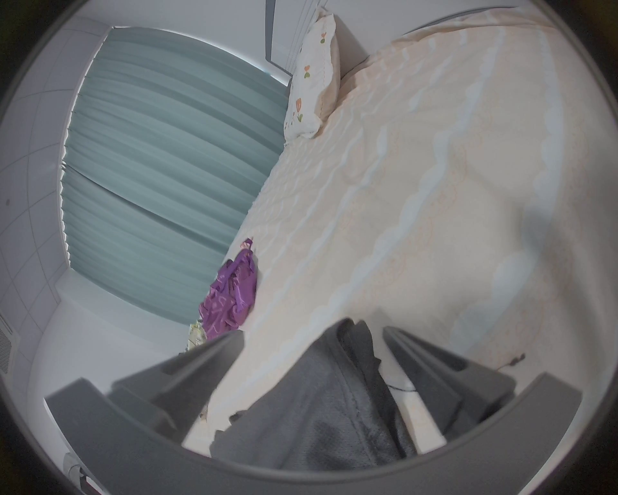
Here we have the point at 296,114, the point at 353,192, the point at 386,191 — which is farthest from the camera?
the point at 296,114

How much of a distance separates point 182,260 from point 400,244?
210.9 cm

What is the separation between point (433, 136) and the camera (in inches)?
4.09

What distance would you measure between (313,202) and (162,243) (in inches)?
77.59

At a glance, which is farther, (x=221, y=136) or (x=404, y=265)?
(x=221, y=136)

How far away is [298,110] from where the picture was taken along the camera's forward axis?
452mm

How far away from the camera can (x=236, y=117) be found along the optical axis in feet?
3.49

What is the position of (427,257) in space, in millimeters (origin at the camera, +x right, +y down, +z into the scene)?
(70, 5, 86)

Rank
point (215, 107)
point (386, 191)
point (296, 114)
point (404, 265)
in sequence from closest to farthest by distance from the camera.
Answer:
point (404, 265) < point (386, 191) < point (296, 114) < point (215, 107)

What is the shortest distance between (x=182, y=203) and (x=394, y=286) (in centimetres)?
177.7

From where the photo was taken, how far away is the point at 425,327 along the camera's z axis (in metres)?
0.07

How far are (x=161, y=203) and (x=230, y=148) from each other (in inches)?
33.74

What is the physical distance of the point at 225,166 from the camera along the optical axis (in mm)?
1252

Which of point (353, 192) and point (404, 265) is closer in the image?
point (404, 265)

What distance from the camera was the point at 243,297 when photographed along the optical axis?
277mm

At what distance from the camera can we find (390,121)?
15.8cm

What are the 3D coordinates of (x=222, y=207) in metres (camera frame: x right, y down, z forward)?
(-0.802, -0.377, 1.435)

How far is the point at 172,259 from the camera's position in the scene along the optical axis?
5.115 feet

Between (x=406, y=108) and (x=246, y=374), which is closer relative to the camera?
(x=406, y=108)

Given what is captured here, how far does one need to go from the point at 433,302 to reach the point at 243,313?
0.29m

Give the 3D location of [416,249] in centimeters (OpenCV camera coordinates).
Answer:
(6.8, 0.1, 9.4)

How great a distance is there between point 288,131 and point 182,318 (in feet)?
9.23

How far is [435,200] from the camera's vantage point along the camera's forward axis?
91 mm
